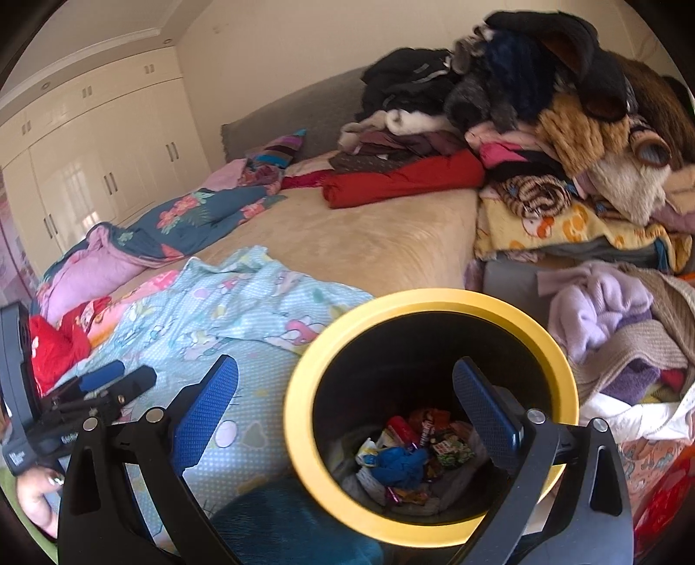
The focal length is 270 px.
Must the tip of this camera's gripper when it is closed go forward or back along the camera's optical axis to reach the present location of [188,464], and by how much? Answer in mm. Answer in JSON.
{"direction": "back", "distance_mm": 65}

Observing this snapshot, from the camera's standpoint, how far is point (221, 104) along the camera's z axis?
2013 mm

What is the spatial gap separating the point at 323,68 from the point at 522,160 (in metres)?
1.54

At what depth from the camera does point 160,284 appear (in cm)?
63.4

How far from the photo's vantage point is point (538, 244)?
1.930 ft

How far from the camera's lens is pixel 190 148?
241.8 cm

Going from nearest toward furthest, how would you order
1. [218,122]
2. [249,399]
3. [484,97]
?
[249,399] → [484,97] → [218,122]

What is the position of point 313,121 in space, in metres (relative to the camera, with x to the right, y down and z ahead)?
(-0.205, -1.035, 1.454)

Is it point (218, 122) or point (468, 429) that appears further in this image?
point (218, 122)

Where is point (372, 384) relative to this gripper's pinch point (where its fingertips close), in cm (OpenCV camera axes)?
(3.4, 9.4, 20.4)

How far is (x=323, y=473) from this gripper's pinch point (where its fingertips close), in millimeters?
115

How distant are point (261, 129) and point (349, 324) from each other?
2.00 meters

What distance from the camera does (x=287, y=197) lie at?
1190mm

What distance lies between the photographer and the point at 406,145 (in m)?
0.81

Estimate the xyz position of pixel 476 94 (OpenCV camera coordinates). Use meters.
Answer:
(0.373, -0.546, 0.546)

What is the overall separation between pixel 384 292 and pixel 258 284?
224mm

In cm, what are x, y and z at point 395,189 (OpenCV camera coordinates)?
(14.8, -28.2, 74.3)

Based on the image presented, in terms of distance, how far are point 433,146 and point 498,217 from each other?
0.33m

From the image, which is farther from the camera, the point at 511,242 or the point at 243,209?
the point at 243,209

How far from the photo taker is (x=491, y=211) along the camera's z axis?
2.183 ft

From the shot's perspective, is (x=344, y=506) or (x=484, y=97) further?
(x=484, y=97)

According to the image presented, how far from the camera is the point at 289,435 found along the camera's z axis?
190 millimetres

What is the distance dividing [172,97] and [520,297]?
360.1cm

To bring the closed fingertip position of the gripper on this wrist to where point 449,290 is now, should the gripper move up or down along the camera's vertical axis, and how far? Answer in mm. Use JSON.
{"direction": "up", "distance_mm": 30}

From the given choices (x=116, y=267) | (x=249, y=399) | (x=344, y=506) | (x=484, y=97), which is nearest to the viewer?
(x=344, y=506)

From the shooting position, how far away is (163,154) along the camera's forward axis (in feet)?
7.08

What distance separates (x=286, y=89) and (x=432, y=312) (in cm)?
210.5
